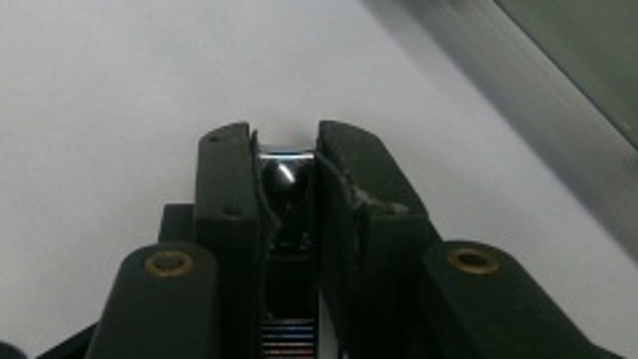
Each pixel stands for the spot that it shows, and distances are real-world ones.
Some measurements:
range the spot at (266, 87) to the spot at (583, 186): 6.0 centimetres
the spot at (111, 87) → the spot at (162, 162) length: 1.9 centimetres
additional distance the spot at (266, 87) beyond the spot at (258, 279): 3.6 centimetres
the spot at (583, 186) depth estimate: 11.0 centimetres
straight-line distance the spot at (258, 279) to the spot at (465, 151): 5.2 centimetres
